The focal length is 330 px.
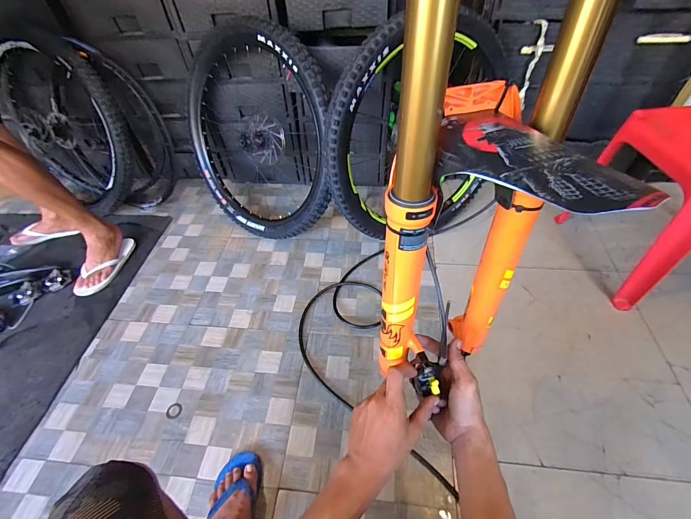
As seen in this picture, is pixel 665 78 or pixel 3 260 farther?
pixel 3 260

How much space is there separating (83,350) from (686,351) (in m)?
1.743

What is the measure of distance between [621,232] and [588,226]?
0.355 feet

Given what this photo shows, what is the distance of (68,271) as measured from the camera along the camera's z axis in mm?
1201

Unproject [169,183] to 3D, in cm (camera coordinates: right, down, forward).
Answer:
(-77.4, -33.6, 144.9)

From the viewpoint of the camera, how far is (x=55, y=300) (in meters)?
1.139

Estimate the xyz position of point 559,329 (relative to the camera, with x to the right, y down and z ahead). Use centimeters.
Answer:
(65.2, 21.3, 99.6)

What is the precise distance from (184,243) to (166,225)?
15.3cm

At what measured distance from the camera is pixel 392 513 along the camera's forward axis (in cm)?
71.2

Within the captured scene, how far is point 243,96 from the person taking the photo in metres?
1.198

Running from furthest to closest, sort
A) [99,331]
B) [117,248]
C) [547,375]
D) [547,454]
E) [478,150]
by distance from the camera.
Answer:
[117,248] > [99,331] > [547,375] > [547,454] > [478,150]

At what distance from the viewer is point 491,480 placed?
395mm

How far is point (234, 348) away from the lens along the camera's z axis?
3.282 ft

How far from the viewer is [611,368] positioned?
89.6cm

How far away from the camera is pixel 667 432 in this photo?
791 millimetres

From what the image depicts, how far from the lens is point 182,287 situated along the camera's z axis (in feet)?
3.867

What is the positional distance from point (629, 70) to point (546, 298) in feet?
2.553

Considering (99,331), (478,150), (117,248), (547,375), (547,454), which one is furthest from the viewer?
(117,248)

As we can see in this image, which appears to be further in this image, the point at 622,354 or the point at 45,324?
the point at 45,324

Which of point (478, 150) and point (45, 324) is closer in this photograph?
point (478, 150)

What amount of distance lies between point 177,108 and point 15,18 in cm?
48.6

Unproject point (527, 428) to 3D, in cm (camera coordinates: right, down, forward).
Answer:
(44.8, 41.6, 80.8)

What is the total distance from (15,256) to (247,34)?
121.4cm
